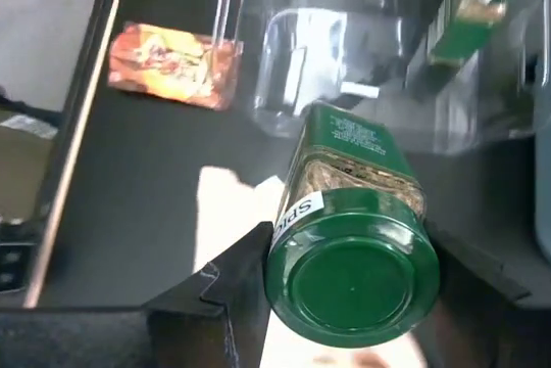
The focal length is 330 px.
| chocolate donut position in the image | not in this picture |
| green lid position in the image | <351, 243> |
